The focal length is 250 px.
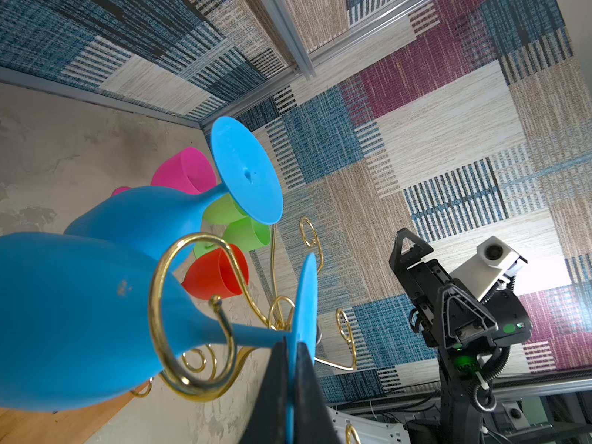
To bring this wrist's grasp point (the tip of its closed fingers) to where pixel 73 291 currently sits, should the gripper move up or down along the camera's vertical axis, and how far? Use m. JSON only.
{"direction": "up", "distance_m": 0.021}

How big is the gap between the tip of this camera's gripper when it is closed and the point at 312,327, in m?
0.02

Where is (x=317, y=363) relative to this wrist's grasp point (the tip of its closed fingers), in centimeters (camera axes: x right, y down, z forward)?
(7.6, 41.9, 80.0)

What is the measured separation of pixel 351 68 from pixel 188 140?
50.2 centimetres

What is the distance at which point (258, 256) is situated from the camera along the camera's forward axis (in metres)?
0.88

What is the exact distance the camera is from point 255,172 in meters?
0.18

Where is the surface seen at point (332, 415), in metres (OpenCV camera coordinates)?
(0.088, 0.442, 0.624)

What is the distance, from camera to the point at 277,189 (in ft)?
0.66

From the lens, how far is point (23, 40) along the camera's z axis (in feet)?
1.13

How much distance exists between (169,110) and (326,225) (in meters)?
0.55

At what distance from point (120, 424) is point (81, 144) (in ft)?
1.35

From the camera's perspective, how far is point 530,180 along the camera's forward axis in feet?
2.06

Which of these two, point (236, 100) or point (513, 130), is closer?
point (513, 130)

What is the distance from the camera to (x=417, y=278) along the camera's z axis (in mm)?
379

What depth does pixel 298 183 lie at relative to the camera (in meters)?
0.80

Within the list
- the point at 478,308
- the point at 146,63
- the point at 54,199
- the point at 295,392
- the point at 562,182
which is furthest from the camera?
the point at 562,182

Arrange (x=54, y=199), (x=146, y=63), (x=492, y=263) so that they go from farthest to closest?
(x=146, y=63) → (x=54, y=199) → (x=492, y=263)

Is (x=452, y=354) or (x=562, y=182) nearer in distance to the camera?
(x=452, y=354)

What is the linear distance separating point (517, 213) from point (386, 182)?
0.33m

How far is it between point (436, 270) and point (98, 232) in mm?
415

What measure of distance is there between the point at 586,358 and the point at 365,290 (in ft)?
1.90

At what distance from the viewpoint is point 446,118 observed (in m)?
0.66

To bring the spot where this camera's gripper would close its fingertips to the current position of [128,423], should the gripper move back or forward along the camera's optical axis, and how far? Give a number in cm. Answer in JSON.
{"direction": "forward", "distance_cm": 26.4}

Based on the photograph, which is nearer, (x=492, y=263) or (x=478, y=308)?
(x=478, y=308)

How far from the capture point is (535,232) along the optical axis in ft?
2.12

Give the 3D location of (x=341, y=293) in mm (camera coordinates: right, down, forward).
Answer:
(146, 216, 822)

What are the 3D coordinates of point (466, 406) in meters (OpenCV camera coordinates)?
(0.278, 0.282, 0.421)
